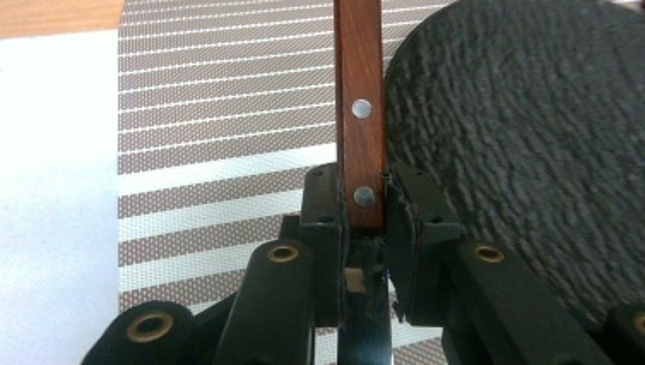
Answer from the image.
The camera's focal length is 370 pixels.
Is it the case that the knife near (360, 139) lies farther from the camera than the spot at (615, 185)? No
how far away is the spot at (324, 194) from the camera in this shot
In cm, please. 8.8
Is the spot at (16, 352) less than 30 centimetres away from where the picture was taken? Yes
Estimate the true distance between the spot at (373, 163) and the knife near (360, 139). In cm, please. 0.7
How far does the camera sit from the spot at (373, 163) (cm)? 9.2
